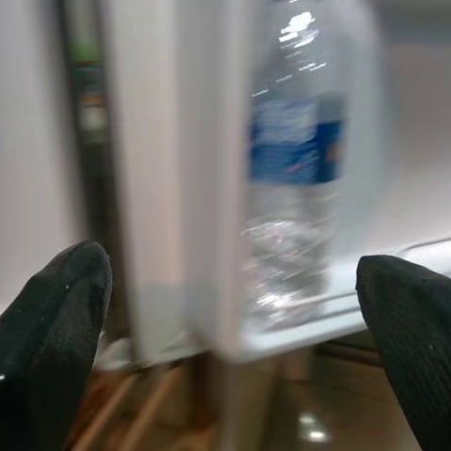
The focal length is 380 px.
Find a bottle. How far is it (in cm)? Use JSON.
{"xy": [292, 145], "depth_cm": 20.4}
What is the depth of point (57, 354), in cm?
6.7
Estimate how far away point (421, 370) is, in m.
0.072
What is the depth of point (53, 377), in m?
0.065
